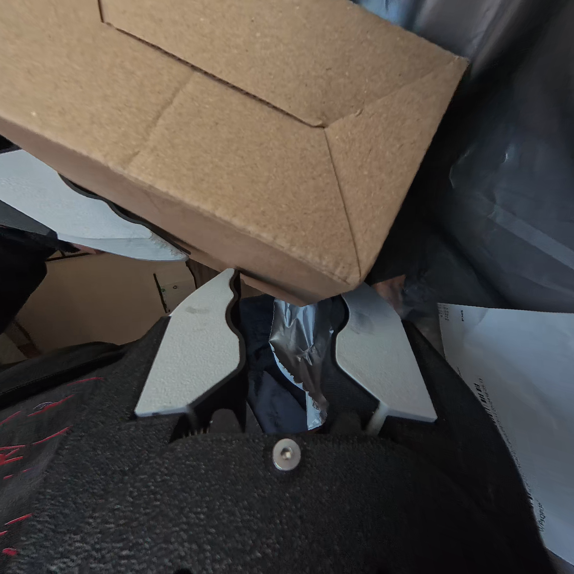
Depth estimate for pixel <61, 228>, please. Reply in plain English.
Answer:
It's roughly 111 mm from the lens.
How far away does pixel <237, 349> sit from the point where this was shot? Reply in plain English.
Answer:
I'd estimate 78 mm.
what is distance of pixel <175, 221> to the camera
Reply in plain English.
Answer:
89 mm, roughly.
